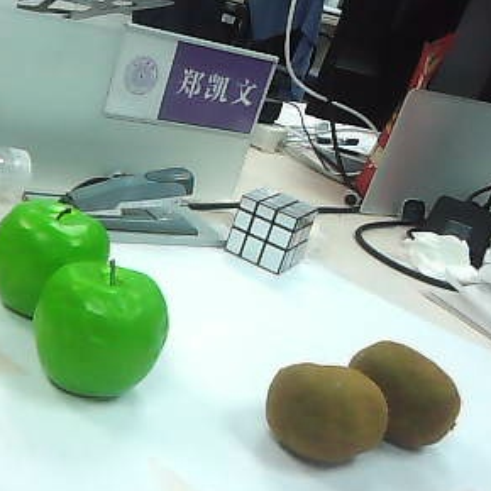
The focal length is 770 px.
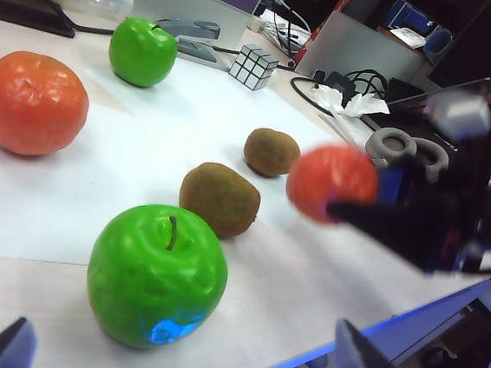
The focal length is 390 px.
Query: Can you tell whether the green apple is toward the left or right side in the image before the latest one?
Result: left
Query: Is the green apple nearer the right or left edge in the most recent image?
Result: left
